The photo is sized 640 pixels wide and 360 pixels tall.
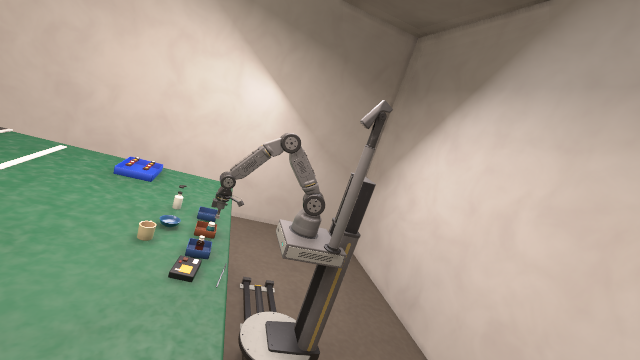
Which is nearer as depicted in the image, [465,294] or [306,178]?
[306,178]

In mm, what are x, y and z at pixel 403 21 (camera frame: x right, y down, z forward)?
(958, -1819, 3430)

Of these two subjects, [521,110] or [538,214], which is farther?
[521,110]

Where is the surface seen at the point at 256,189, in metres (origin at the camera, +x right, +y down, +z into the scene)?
(-0.806, 0.121, 3.793)

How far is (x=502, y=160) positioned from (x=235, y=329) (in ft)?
7.398

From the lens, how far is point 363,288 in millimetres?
3141

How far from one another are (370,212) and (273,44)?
2.301 metres

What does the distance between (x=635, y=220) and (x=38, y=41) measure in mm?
4687

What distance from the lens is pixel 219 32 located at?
10.514ft

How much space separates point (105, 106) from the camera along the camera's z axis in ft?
10.268

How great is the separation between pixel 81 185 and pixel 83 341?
110.6cm

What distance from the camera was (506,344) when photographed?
6.100 ft

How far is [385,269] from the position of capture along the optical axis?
3199mm

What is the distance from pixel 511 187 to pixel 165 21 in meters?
3.501

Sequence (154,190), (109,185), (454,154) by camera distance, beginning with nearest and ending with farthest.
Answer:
(109,185) → (154,190) → (454,154)

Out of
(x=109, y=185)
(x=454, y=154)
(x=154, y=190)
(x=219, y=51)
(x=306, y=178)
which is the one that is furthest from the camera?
(x=219, y=51)

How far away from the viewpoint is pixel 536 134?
2.021 meters

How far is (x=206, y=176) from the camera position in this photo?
3591 mm

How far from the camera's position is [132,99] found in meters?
3.174

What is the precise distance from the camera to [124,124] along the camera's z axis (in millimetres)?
3220

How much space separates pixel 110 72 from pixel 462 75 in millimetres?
3509

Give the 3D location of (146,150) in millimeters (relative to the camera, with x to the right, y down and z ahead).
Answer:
(-1942, -330, 3346)

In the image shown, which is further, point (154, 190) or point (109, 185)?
point (154, 190)
